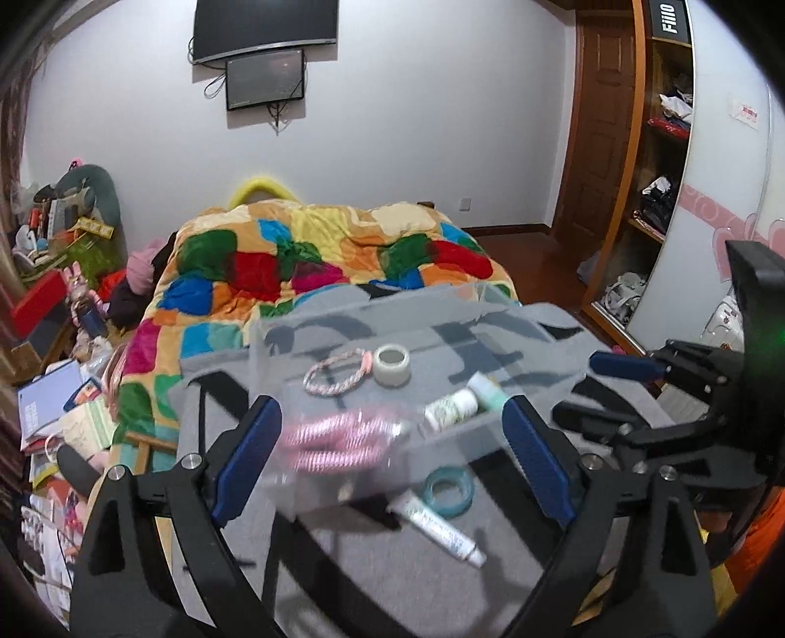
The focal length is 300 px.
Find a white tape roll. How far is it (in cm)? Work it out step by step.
Location: (391, 364)
Opposite edges: (389, 344), (393, 387)
Span in the image = sqrt((393 - 389)**2 + (387 - 344)**2) = 43 px
True span ~ 4.3 cm
Depth = focal length * true span / span in the image = 300 * 4.3 / 43 = 30.0 cm
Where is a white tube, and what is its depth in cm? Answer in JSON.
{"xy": [438, 526], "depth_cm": 17.1}
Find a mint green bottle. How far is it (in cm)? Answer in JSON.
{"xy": [486, 391], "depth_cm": 25.7}
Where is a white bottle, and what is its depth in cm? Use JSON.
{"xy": [451, 406], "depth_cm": 24.2}
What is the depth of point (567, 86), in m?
1.480
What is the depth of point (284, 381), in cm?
29.5
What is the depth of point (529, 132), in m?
1.719
